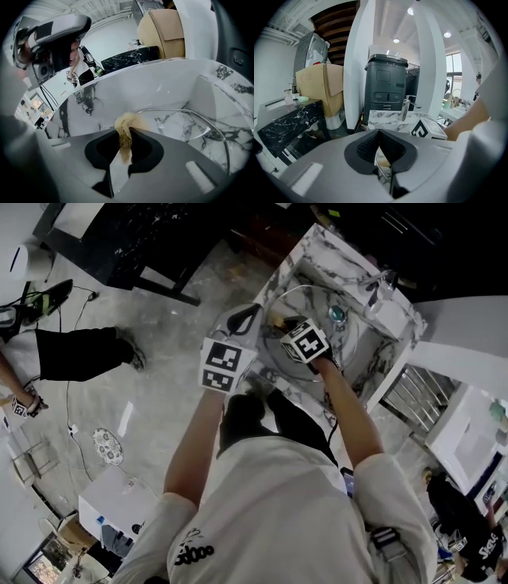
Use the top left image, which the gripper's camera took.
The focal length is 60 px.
> how much deeper in the frame is the spot at (158, 129) than the marble sink located at (131, 91)
[metres] Round it.
0.04 m.
> Along the viewing direction, how far away is the spot at (114, 47), in metres? Round it.
0.88 m.
> So how much further back is the spot at (106, 51) than the spot at (127, 52), then, in metres? Round it.
0.51 m.
> How far is it from the spot at (106, 51) over to the marble sink located at (131, 91), in metres? Round it.
1.24 m.
> how far between the spot at (163, 91) and the spot at (127, 52)
[metres] Round it.
0.47 m.
